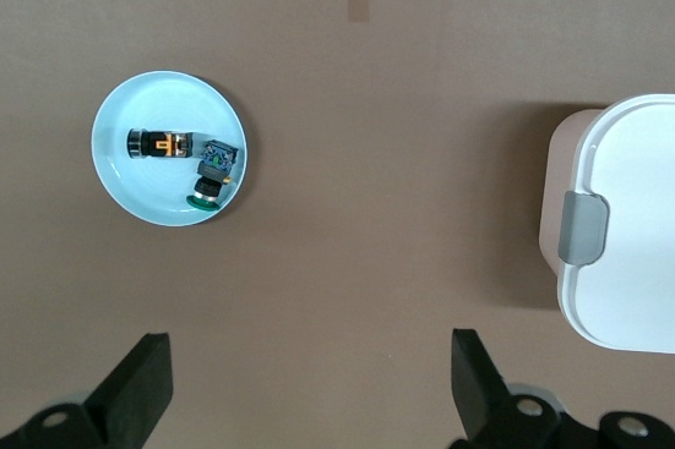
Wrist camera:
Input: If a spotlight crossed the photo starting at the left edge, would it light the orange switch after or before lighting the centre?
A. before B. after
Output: A
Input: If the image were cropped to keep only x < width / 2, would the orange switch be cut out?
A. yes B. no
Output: B
